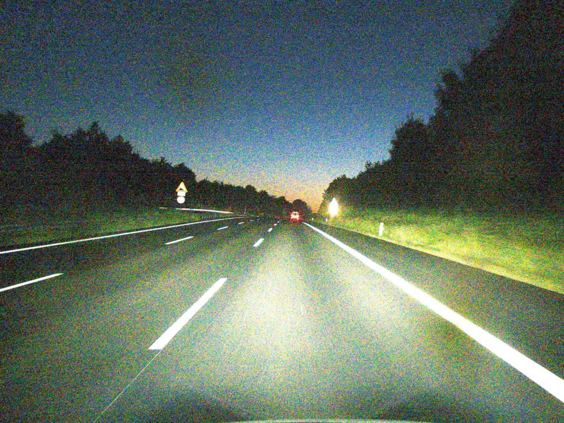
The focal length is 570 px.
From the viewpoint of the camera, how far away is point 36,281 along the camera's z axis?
38.8ft

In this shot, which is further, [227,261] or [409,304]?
[227,261]

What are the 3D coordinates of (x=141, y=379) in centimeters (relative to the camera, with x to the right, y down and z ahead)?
(-126, 144, 519)

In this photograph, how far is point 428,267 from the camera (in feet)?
52.1

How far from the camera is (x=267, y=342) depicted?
263 inches

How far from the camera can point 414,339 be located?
22.3ft

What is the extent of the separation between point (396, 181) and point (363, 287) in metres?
46.1

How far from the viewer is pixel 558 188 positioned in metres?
17.7

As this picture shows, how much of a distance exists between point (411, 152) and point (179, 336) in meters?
54.0

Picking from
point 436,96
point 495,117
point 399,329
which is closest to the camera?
point 399,329

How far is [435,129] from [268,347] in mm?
34727

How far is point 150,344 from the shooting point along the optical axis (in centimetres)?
656

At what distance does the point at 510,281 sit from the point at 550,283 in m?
0.92

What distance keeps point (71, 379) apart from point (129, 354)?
3.05 ft

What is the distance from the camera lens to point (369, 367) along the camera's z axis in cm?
554

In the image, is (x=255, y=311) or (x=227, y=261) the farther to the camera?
(x=227, y=261)

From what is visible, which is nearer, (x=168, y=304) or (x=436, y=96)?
(x=168, y=304)

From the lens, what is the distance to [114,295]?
32.6ft

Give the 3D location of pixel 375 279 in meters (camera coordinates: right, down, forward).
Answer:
(2.12, 1.46, 12.73)

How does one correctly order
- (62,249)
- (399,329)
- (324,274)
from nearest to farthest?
(399,329) < (324,274) < (62,249)

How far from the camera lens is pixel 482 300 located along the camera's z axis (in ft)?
31.9

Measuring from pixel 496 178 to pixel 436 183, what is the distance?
1092 centimetres

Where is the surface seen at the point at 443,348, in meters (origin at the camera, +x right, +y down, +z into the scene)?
(1.82, 1.46, 6.34)
